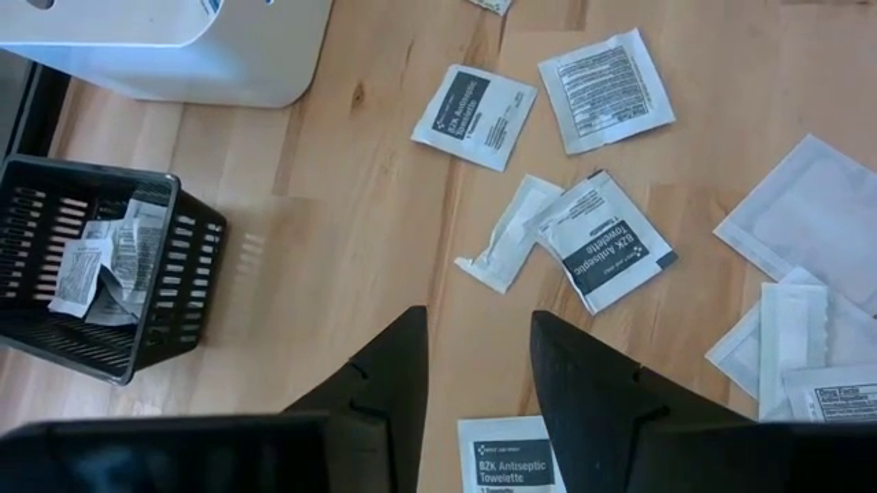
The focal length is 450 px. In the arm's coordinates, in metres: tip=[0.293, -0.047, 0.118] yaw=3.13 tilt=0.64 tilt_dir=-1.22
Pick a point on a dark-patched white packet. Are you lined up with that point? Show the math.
Dark-patched white packet: at (598, 234)
Going straight down, the gripper lands at: (524, 343)
Offset right in the picture ≈ 0.038 m
Offset up in the picture ≈ 0.050 m
Picture right, in the arm's axes = (cos(yaw), sin(yaw)) = (cos(3.13), sin(3.13)) = (-1.000, 0.012)
Picture up, in the arm's axes = (-sin(yaw), cos(yaw)) = (-0.012, -1.000)
Move = offset right × picture right + offset up × picture up = 0.038 × (-1.000, 0.012) + 0.050 × (-0.012, -1.000) = (-0.039, -0.050) m
New position = tip + move = (0.293, -0.047) + (-0.039, -0.050) = (0.254, -0.097) m
Distance to move = √((-0.039)² + (-0.050)²) = 0.063 m
Lined up (within 0.02 m)? 0.063 ≥ 0.02, so no
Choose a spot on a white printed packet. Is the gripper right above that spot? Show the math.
White printed packet: at (607, 95)
Going straight down, the gripper lands at: (524, 343)
Offset right in the picture ≈ 0.049 m
Offset up in the picture ≈ 0.121 m
Picture right, in the arm's axes = (cos(yaw), sin(yaw)) = (cos(3.13), sin(3.13)) = (-1.000, 0.012)
Picture up, in the arm's axes = (-sin(yaw), cos(yaw)) = (-0.012, -1.000)
Move = offset right × picture right + offset up × picture up = 0.049 × (-1.000, 0.012) + 0.121 × (-0.012, -1.000) = (-0.050, -0.120) m
New position = tip + move = (0.293, -0.047) + (-0.050, -0.120) = (0.243, -0.167) m
Distance to move = √((-0.050)² + (-0.120)²) = 0.130 m
Lined up (within 0.02 m)? 0.130 ≥ 0.02, so no
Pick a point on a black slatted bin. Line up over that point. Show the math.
Black slatted bin: at (59, 193)
Going straight down, the gripper lands at: (524, 343)
Offset right in the picture ≈ -0.311 m
Offset up in the picture ≈ 0.104 m
Picture right, in the arm's axes = (cos(yaw), sin(yaw)) = (cos(3.13), sin(3.13)) = (-1.000, 0.012)
Picture up, in the arm's axes = (-sin(yaw), cos(yaw)) = (-0.012, -1.000)
Move = offset right × picture right + offset up × picture up = -0.311 × (-1.000, 0.012) + 0.104 × (-0.012, -1.000) = (0.310, -0.108) m
New position = tip + move = (0.293, -0.047) + (0.310, -0.108) = (0.603, -0.155) m
Distance to move = √(0.310² + (-0.108)²) = 0.328 m
Lined up to begin with (within 0.02 m)? 0.328 ≥ 0.02, so no
